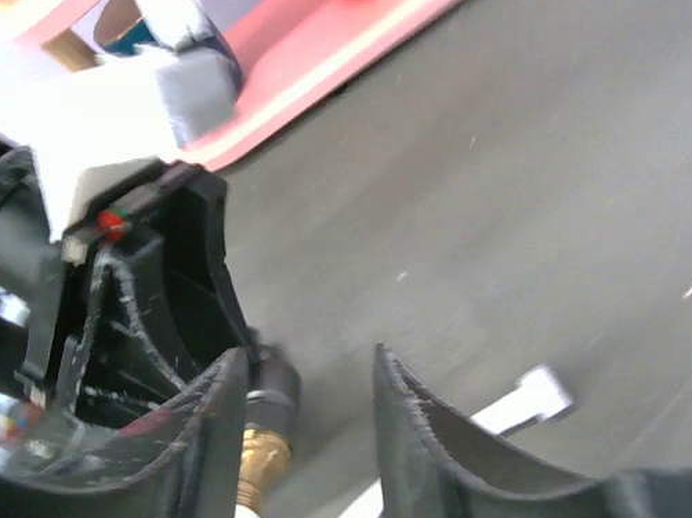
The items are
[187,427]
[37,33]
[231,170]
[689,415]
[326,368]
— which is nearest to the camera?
[187,427]

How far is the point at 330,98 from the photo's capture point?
18.98 inches

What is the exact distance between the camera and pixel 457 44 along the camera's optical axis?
1.429 ft

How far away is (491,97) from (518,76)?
0.023 meters

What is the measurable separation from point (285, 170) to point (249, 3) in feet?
0.899

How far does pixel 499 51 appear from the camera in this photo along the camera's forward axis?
41.0 centimetres

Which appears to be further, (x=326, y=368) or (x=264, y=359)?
(x=326, y=368)

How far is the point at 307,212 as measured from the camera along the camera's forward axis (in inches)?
16.92

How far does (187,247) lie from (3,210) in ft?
0.237

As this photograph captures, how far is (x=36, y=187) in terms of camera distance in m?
0.214

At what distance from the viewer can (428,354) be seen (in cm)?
32.1

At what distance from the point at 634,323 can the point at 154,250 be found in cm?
23.2

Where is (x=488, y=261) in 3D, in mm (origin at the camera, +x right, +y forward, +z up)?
(86, 332, -2)

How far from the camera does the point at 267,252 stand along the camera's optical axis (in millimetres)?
431

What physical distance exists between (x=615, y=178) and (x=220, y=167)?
0.322 m

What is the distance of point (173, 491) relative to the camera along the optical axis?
0.240ft

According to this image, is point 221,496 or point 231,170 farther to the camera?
point 231,170

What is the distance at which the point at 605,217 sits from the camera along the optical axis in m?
0.309

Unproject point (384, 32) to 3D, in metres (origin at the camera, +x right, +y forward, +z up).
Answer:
(0.031, 0.446, 0.182)

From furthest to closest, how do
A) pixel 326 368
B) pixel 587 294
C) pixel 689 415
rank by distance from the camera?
pixel 326 368
pixel 587 294
pixel 689 415

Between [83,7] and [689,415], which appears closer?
[689,415]

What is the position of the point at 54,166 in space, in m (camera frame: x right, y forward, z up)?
(-0.094, 0.172, 0.030)

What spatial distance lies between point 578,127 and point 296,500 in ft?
0.944
